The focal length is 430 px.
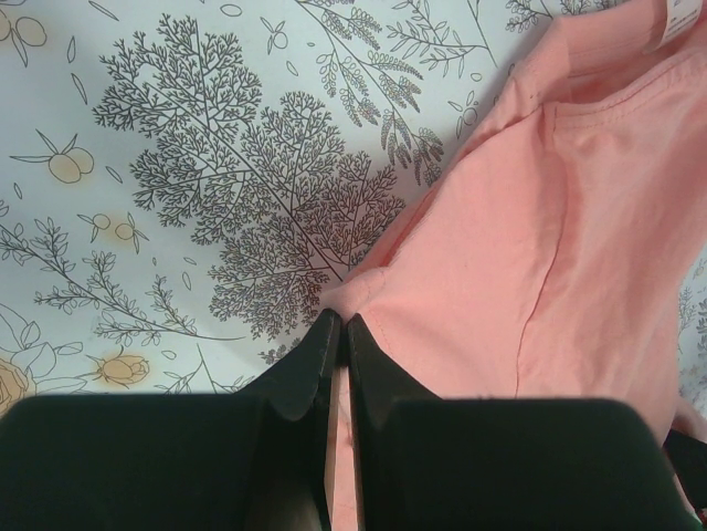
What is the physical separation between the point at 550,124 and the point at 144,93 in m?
0.180

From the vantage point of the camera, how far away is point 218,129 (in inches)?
6.71

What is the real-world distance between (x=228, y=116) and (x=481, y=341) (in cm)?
19.2

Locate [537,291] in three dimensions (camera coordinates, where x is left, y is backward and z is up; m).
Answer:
(-0.119, -0.266, -0.014)

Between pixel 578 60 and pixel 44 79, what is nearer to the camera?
pixel 44 79

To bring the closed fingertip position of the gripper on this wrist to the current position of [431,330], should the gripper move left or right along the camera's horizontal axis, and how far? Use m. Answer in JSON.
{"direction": "right", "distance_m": 0.048}

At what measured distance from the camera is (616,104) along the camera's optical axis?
200mm

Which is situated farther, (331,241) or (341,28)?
(331,241)

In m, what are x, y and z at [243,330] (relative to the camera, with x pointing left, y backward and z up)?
(0.050, -0.212, -0.030)

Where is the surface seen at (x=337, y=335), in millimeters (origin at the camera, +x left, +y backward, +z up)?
(2, -128, -19)

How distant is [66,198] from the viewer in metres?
0.161

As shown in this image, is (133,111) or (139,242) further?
(139,242)

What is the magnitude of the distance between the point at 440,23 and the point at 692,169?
0.169 meters

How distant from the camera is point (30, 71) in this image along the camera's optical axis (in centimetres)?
14.1

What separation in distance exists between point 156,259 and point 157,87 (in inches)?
2.68

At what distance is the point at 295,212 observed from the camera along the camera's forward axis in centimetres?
19.7

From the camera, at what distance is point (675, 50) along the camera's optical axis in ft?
0.706

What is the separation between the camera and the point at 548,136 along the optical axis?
0.693 feet

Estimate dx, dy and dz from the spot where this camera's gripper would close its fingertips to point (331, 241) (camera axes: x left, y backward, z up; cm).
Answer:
(0.5, -6.1, 3.1)

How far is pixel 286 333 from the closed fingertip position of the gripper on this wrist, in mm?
80

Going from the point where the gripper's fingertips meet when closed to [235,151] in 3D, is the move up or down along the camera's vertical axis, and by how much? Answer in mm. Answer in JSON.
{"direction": "up", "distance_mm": 66}

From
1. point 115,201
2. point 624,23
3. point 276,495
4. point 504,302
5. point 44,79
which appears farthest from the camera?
point 504,302

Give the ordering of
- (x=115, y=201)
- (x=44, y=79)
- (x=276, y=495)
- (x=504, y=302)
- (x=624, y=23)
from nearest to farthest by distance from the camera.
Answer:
(x=276, y=495), (x=44, y=79), (x=115, y=201), (x=624, y=23), (x=504, y=302)

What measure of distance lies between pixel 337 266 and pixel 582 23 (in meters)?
0.162

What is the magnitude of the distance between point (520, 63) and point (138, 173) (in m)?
0.177

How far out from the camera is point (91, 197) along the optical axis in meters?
0.164

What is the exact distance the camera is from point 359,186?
0.667 feet
